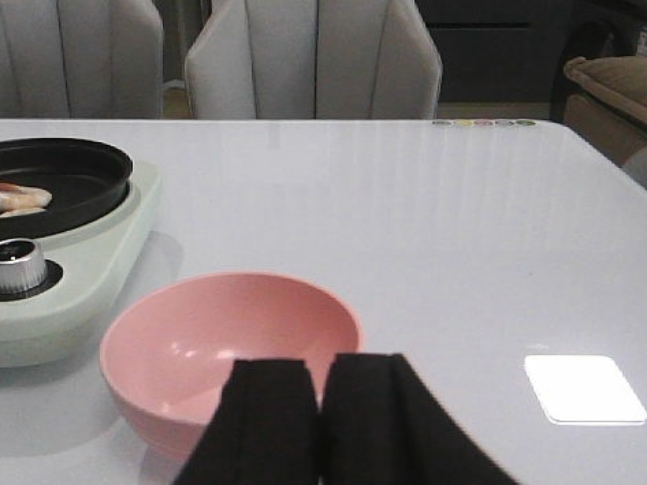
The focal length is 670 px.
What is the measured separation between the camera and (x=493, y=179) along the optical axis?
0.711 m

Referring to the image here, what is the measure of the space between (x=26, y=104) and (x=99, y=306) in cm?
146.1

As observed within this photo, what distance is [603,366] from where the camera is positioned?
1.404 feet

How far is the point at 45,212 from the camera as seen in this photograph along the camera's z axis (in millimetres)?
432

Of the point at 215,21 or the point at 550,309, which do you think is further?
the point at 215,21

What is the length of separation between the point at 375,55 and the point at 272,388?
124.2cm

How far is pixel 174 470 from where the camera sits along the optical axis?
344 mm

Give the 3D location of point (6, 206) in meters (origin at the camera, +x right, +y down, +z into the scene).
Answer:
(-0.226, -0.025, 0.475)

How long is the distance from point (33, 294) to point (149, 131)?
49.7 centimetres

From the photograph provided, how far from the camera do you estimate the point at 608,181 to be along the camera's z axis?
2.338ft

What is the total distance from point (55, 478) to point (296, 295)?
15.8 cm

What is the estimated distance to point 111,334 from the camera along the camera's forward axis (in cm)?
34.2

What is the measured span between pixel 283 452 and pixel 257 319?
0.320 metres

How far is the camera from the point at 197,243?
1.852 ft

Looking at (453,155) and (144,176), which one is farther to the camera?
(453,155)

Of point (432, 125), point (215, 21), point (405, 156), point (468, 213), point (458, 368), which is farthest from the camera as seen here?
point (215, 21)

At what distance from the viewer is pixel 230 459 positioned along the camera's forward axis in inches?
3.33

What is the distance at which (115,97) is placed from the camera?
5.606 ft

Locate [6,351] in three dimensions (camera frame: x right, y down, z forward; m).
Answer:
(-0.174, 0.060, 0.369)

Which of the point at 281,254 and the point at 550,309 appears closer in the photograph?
the point at 550,309

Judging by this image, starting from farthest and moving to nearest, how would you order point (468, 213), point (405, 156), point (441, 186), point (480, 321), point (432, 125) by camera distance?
point (432, 125), point (405, 156), point (441, 186), point (468, 213), point (480, 321)

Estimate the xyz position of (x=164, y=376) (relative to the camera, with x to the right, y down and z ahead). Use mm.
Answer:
(-88, 74, 373)
